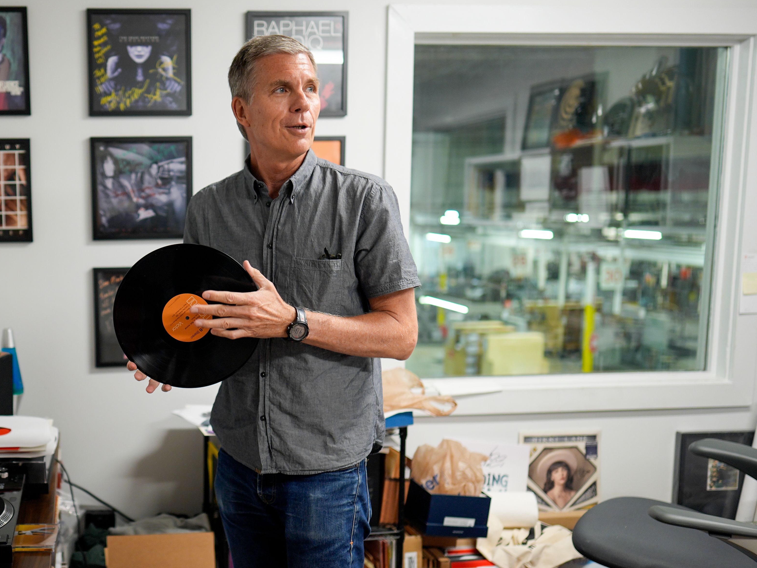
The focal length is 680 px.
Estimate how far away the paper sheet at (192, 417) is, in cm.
225.6
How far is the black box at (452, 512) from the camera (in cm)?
218.8
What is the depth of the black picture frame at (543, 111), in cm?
276.2
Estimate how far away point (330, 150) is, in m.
2.416
